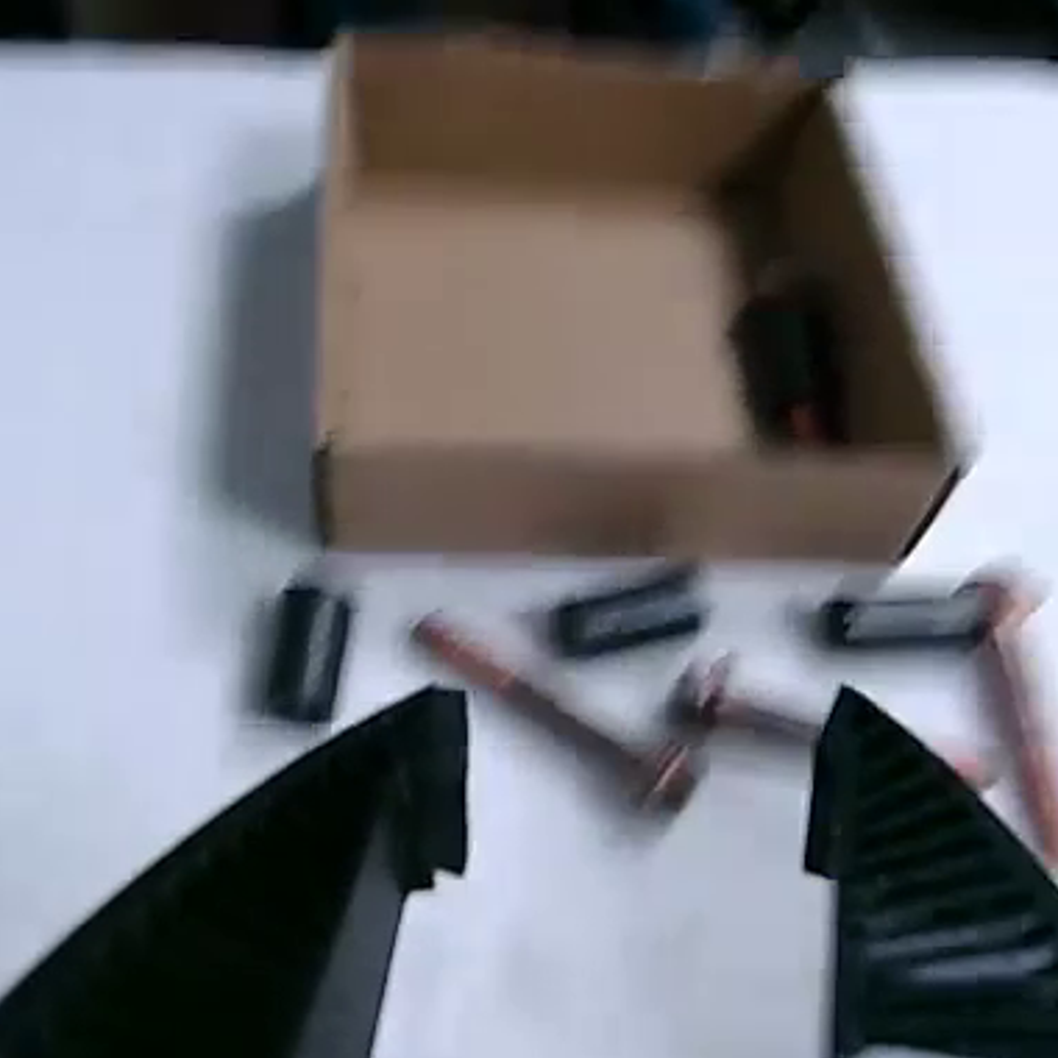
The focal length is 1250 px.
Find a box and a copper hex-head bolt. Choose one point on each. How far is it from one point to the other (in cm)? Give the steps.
Box: at (535, 288), depth ≈ 39.1 cm
Copper hex-head bolt: at (658, 780), depth ≈ 28.9 cm
Difference across the image ≈ 13.5 cm
Depth difference = 39.1 - 28.9 = 10.2 cm
Total distance = √(difference across the image² + depth difference²) = √(13.5² + 10.2²) = 16.9 cm
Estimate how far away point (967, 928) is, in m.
0.094
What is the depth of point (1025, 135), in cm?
46.4
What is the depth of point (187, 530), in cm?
31.8
